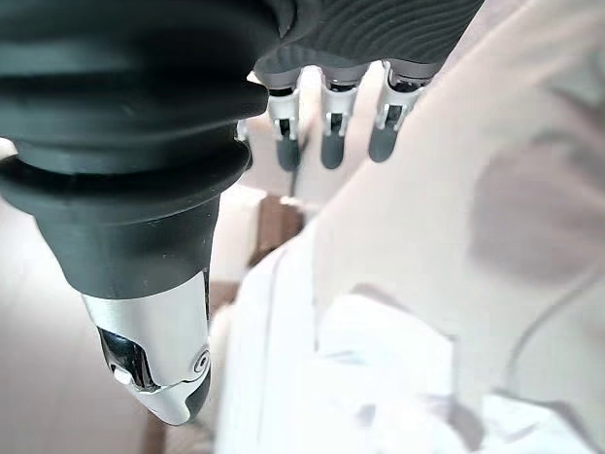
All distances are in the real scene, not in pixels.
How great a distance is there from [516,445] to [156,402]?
0.336m

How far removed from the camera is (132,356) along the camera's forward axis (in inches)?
2.61

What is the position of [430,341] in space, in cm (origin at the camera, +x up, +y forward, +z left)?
(-14.0, 37.5, -15.6)

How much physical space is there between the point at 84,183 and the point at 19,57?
0.057 ft

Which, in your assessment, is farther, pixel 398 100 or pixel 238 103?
pixel 398 100

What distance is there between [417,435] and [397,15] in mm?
412

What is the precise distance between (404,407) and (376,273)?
0.195 meters

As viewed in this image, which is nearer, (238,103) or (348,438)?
(238,103)

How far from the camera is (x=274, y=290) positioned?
39.66 inches

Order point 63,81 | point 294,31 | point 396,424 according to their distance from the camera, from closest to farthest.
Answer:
point 63,81
point 294,31
point 396,424

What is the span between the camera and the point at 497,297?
1.107ft

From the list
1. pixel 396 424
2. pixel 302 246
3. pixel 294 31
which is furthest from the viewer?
pixel 302 246

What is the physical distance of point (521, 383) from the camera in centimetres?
29.2

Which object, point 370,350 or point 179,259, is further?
point 370,350

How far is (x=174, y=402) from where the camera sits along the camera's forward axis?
0.260 feet

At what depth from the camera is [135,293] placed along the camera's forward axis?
0.193 feet

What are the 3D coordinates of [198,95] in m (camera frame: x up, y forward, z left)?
(0.021, 0.051, 0.017)

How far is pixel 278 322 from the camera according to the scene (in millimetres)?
895

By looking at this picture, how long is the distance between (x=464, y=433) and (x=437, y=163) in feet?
1.115

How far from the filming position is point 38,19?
1.46 inches

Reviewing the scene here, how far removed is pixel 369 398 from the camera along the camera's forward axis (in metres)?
0.426

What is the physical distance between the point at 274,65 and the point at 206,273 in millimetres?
68

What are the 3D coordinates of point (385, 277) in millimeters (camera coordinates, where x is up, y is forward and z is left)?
(-78, 478, -129)
